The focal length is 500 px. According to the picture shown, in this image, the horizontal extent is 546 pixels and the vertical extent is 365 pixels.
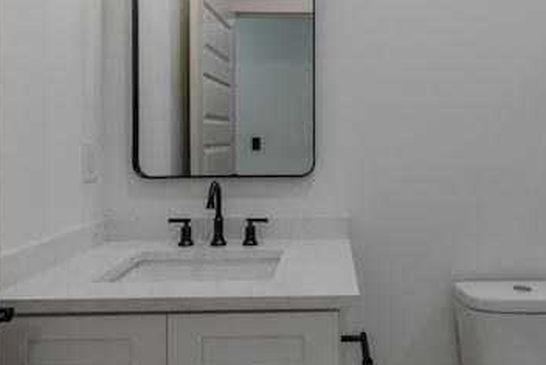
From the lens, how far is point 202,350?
3.79 ft

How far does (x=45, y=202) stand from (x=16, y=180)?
13 cm

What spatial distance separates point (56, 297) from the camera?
3.87 ft

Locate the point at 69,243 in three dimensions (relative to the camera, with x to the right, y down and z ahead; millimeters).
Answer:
(-545, 157, 1516)

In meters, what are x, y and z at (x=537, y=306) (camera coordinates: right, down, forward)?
(0.76, 0.36, 1.39)

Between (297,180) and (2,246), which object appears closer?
(2,246)

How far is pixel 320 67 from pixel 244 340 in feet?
2.86

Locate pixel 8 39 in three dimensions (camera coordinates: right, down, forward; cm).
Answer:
(-60, -34, 125)

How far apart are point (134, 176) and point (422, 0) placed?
1.09 meters

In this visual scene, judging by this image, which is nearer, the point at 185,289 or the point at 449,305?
the point at 185,289

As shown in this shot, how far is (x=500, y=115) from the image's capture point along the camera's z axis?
1.54 m

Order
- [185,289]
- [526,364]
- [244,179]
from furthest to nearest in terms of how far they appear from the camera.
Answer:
1. [244,179]
2. [526,364]
3. [185,289]

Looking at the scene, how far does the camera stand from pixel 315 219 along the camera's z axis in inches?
64.9

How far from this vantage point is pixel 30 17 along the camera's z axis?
1321 mm

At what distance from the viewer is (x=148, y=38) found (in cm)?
166

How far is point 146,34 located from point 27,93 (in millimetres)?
466

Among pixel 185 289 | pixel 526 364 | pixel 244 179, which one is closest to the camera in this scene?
pixel 185 289

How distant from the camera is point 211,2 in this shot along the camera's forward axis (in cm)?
161

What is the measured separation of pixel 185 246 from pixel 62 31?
0.71m

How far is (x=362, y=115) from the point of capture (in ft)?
5.26

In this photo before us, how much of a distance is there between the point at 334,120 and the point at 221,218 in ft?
1.54

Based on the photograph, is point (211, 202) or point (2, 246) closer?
point (2, 246)

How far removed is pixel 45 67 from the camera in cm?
140
